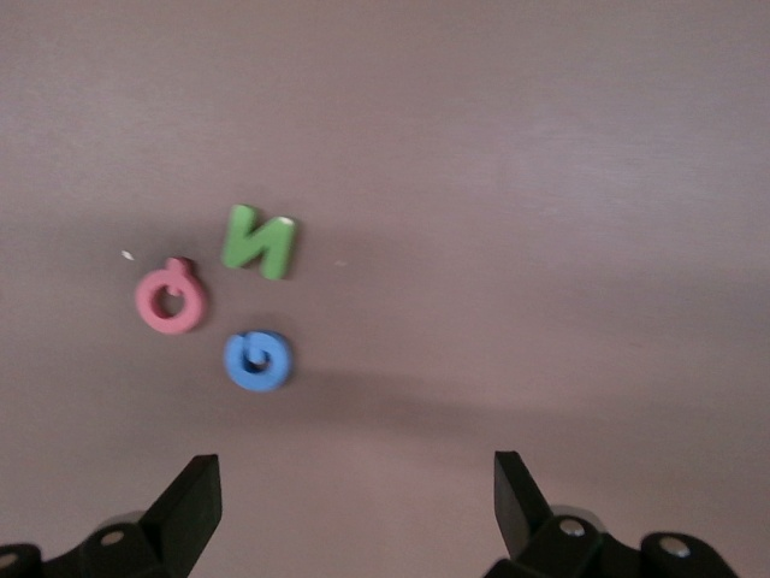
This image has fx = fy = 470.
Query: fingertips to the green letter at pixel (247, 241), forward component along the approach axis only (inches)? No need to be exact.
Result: 3
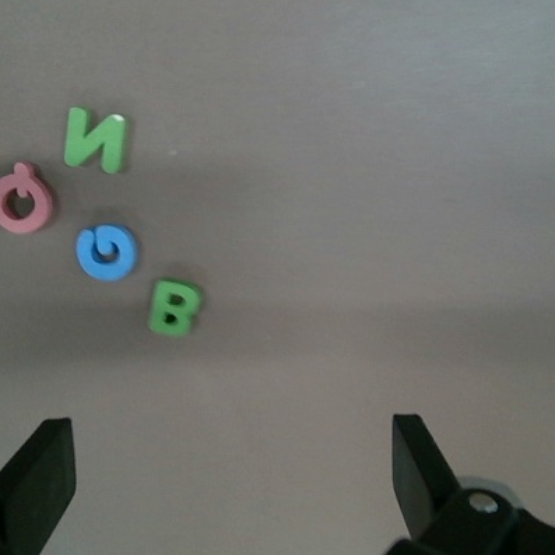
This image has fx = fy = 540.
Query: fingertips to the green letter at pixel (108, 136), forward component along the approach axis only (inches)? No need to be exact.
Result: 5
